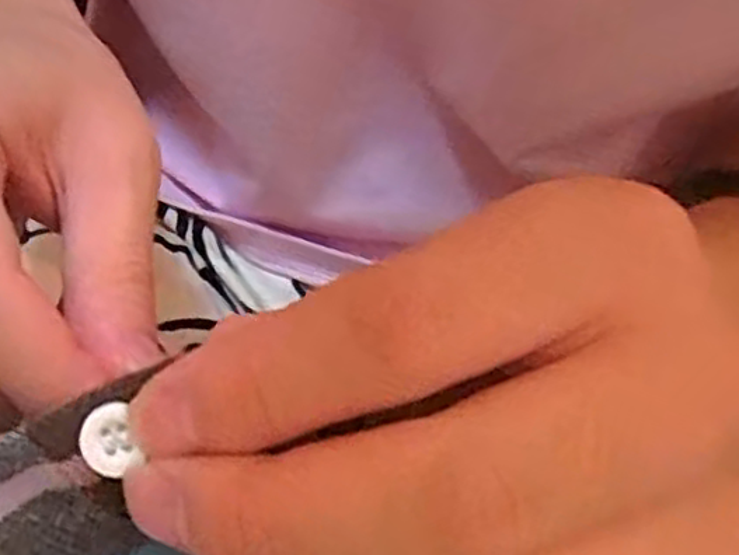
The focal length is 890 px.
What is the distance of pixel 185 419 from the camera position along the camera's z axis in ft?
0.44

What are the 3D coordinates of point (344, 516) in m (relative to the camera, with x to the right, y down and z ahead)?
(-0.004, 0.030, 0.124)

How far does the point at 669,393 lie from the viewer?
138 millimetres

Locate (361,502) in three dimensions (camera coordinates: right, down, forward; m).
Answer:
(-0.002, 0.028, 0.123)

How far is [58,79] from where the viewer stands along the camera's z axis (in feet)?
0.61

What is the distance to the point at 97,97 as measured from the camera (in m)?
0.20

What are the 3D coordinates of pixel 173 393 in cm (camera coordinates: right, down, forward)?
(-3.0, 1.7, 13.6)

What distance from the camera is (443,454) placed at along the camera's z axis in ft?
0.40

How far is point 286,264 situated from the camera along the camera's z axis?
0.35 m

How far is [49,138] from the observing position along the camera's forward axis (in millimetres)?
184

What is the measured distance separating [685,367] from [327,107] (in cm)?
19.4

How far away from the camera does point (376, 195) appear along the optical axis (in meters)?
0.34

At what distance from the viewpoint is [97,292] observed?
0.18 meters
